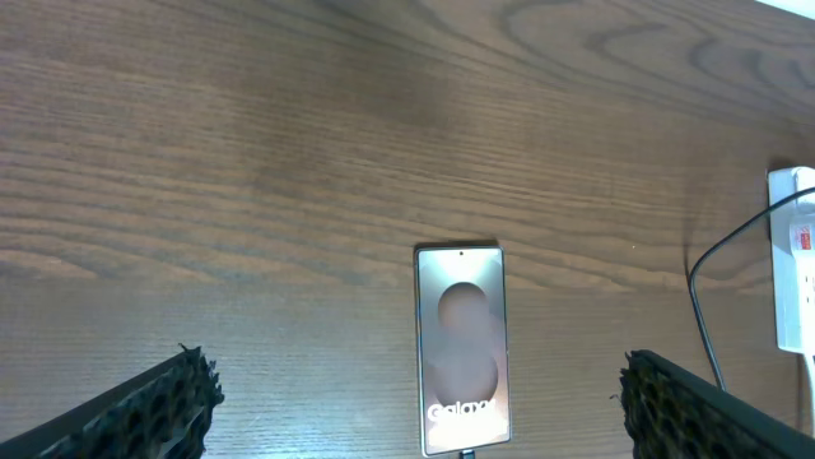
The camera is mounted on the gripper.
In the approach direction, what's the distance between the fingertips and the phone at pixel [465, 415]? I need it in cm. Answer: 16.0 cm
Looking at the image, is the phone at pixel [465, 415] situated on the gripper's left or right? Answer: right
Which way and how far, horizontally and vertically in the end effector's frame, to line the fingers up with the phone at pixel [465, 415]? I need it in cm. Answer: right by 4.4 cm, then down by 20.5 cm
